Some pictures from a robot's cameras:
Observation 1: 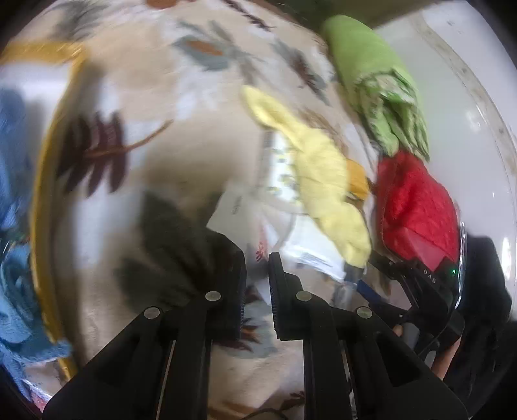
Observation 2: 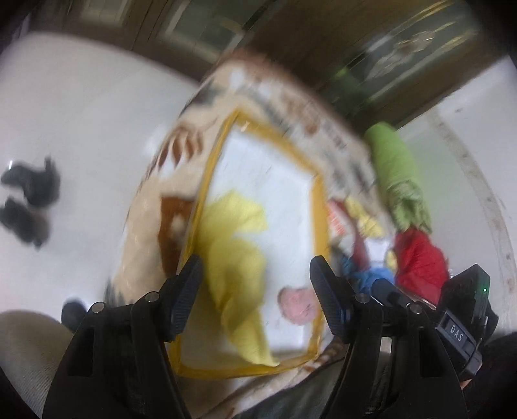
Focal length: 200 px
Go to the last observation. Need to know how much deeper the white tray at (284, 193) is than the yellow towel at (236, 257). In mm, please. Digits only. 140
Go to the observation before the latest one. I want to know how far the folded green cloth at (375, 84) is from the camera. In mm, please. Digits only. 248
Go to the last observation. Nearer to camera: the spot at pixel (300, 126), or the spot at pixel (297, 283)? spot at pixel (297, 283)
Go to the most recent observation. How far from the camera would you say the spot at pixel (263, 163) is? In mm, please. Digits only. 288
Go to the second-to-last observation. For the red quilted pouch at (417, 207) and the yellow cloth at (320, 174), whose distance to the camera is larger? red quilted pouch
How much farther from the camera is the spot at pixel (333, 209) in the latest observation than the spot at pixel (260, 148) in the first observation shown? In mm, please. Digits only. 142
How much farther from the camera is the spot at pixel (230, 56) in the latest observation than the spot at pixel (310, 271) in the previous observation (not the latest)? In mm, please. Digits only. 259
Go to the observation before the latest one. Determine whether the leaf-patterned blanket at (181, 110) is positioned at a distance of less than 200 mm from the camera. yes
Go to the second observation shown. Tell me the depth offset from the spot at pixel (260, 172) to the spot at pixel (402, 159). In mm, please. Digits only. 279
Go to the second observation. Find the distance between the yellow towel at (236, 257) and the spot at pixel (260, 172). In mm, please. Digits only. 155
